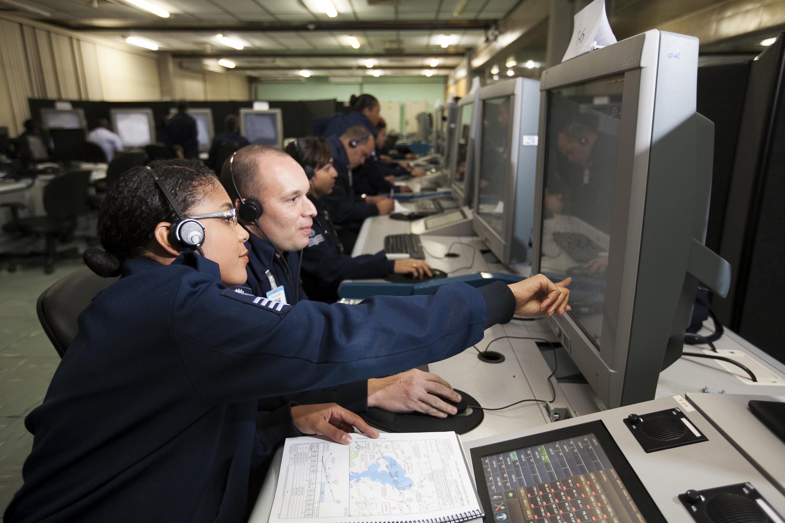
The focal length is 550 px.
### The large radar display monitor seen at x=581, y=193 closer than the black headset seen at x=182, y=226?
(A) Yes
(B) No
B

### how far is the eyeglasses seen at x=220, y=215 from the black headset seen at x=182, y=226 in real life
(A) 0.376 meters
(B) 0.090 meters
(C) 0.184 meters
B

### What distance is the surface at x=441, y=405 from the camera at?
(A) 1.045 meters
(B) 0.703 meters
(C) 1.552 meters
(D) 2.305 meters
A

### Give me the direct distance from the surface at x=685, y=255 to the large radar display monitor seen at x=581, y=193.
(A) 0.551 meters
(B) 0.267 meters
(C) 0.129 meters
B

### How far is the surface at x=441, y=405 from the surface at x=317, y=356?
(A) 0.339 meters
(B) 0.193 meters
A

